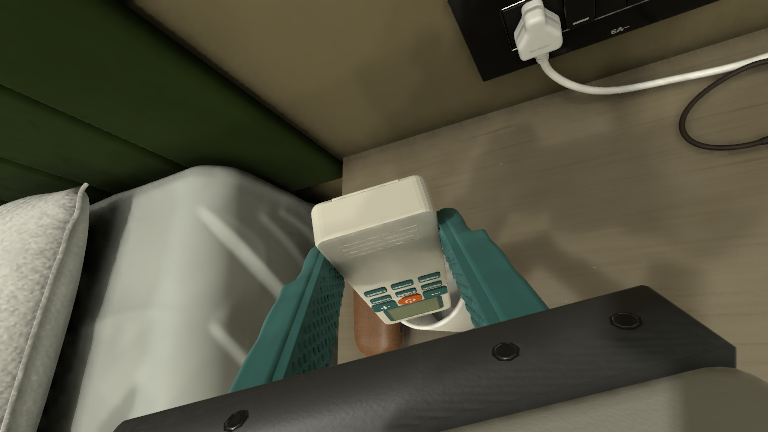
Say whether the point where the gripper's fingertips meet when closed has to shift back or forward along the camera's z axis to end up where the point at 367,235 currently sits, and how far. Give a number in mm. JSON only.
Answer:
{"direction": "back", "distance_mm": 33}

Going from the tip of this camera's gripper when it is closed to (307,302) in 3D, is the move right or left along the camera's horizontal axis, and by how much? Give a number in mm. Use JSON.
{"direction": "left", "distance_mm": 29}

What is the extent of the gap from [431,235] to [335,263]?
0.045m

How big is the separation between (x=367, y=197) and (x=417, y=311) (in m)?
0.136

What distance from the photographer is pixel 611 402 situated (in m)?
0.049

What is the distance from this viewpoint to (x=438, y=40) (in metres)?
0.347

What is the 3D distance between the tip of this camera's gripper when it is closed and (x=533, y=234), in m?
0.250

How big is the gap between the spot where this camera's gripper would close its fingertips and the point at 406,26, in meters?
0.238

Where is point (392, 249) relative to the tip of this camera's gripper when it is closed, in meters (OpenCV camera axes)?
(0.002, -0.001, -0.017)

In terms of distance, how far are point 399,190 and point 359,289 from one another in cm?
7.4

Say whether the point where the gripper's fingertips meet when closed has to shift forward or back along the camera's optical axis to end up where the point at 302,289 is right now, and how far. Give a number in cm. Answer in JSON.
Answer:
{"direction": "back", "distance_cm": 4.6}

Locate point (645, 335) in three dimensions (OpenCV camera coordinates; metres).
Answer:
(0.041, 0.019, 0.059)

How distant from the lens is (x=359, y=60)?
1.212 ft

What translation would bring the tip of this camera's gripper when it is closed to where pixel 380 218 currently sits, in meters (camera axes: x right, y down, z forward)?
(-0.003, -0.015, -0.037)

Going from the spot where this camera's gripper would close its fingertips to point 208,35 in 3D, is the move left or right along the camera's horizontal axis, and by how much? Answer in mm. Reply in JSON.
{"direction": "left", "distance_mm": 162}

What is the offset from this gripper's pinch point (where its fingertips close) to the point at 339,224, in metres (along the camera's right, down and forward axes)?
(-0.020, -0.013, -0.034)

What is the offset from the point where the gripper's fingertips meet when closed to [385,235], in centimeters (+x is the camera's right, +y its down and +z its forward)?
(-0.1, -0.8, -3.0)

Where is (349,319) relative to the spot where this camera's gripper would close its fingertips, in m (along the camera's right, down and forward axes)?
(-0.045, 0.112, 0.274)

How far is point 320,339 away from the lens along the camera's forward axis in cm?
12.8

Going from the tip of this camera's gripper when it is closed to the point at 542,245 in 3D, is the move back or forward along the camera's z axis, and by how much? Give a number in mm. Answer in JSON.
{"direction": "forward", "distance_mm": 190}
